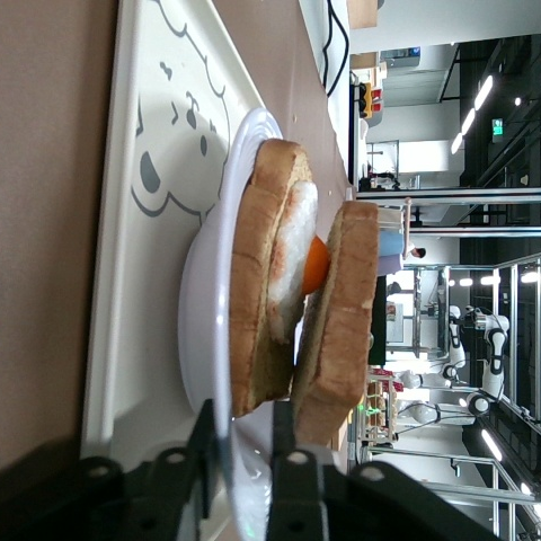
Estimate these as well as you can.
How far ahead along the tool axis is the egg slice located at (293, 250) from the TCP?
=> 1.0 inches
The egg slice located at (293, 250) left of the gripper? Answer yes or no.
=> no
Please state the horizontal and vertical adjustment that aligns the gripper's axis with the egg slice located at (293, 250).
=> right by 0.7 inches, up by 2.8 inches
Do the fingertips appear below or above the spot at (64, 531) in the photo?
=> above
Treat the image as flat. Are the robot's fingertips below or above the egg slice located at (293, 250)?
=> below
